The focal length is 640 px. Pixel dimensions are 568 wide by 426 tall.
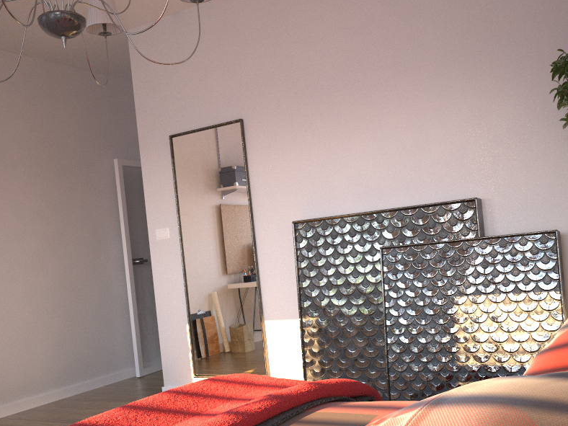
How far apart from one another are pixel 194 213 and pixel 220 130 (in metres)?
0.66

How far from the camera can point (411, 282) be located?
3.73 m

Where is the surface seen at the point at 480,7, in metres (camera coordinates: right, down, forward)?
(1.13, -1.18, 3.70)

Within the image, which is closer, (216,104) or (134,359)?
(216,104)

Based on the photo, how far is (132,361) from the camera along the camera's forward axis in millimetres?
6116

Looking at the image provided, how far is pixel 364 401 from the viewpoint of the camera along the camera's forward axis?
206cm

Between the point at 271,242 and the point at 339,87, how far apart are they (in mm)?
1155

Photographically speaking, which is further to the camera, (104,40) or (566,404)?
(104,40)

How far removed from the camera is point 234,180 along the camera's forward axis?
15.2ft

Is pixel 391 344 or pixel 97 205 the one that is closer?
pixel 391 344

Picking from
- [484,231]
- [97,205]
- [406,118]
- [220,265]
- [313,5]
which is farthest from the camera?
[97,205]

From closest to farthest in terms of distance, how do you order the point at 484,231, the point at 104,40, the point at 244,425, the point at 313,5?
the point at 244,425
the point at 484,231
the point at 313,5
the point at 104,40

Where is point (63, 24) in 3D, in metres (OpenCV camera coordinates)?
(-0.79, -0.68, 2.38)

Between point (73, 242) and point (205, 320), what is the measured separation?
1.67 m

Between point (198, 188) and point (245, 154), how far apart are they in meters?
0.49

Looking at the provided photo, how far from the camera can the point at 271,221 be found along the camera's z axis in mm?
4476

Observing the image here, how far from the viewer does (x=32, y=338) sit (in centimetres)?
524

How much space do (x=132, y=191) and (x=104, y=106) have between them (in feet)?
2.78

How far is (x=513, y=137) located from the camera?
360 cm

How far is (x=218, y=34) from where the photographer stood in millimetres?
4711

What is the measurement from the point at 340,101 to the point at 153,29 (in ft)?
5.76

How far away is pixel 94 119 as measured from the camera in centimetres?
611

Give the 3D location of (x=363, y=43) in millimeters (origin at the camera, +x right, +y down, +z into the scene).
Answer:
(507, -1072, 4094)
